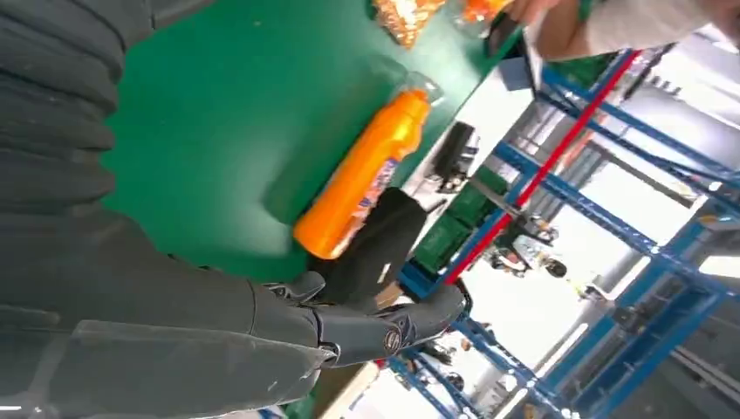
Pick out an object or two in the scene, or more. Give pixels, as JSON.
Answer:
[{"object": "black bag", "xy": [375, 253]}]

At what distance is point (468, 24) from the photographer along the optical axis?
0.56m
